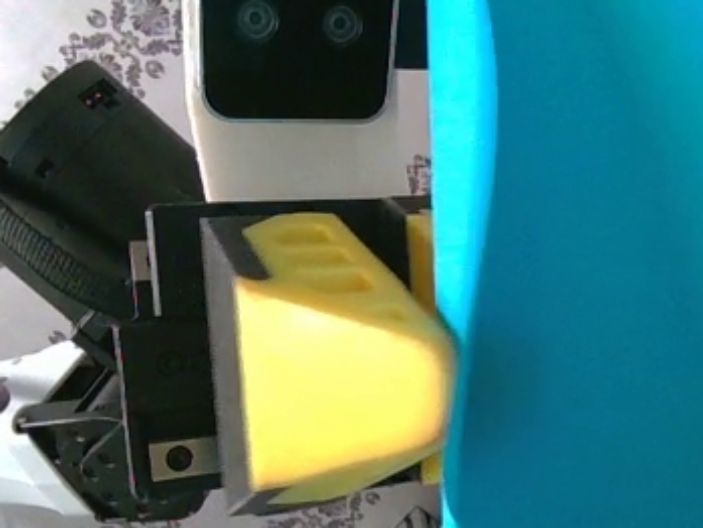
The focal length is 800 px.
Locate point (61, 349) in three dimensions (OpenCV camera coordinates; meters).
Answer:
(-0.122, 0.037, 0.349)

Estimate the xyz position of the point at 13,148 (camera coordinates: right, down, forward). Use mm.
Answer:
(-93, -31, 237)

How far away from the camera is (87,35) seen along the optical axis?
2.248 ft

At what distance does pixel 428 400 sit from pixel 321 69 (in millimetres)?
102

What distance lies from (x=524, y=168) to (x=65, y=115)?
0.187 metres

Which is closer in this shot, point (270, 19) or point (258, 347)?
point (258, 347)

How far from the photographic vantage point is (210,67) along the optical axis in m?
0.178

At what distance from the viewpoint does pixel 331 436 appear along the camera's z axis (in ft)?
0.367

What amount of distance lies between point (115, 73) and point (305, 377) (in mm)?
629

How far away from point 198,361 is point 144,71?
558 mm

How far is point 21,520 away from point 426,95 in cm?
45.4

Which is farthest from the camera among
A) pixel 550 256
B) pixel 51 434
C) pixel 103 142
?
pixel 51 434

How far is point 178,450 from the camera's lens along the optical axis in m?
0.184

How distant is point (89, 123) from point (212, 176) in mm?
75

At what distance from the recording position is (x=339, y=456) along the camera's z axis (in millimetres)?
111

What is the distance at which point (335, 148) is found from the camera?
0.623 feet

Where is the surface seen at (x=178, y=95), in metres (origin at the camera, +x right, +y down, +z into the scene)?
(-0.141, -0.137, 0.695)

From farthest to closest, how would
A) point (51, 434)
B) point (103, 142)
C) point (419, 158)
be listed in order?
point (419, 158), point (51, 434), point (103, 142)

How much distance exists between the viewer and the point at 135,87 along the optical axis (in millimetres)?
694

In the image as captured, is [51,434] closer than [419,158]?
Yes

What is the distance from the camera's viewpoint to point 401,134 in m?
0.706

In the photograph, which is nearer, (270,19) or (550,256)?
(550,256)

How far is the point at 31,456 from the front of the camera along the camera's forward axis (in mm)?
311
